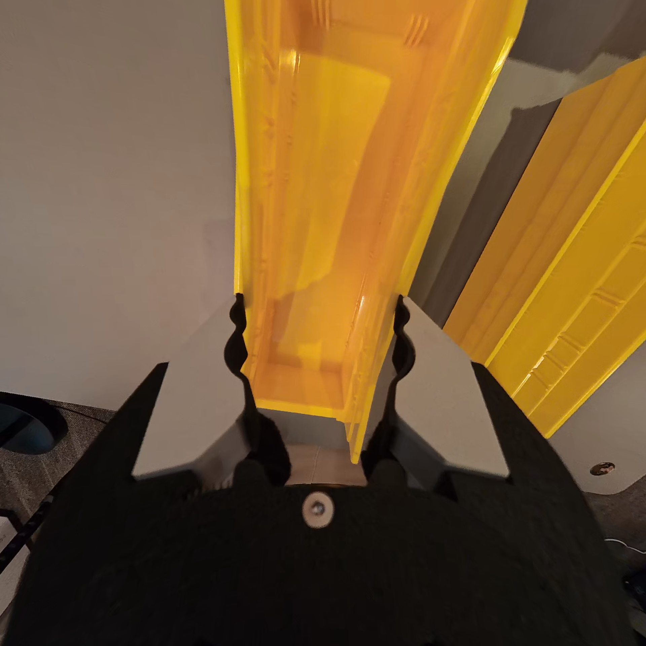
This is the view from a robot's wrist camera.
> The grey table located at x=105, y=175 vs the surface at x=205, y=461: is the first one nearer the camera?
no
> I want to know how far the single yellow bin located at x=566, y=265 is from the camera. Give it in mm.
269
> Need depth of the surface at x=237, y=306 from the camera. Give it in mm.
120
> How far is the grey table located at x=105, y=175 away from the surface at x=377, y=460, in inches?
19.1
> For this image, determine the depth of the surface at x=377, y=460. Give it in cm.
42.3
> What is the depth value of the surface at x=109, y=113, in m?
0.230
